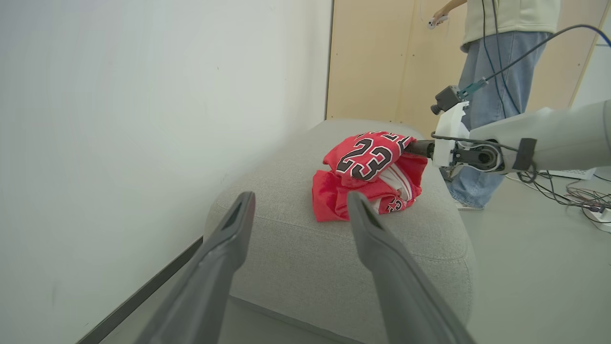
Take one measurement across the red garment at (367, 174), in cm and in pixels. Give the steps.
True span ≈ 22.2 cm
Opposite edges: (312, 184), (425, 164)
Span in the image = √((425 − 312)² + (184 − 164)²) = 115 px
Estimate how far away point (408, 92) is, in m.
1.884
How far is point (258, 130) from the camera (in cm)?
107.1
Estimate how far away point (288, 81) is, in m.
1.262
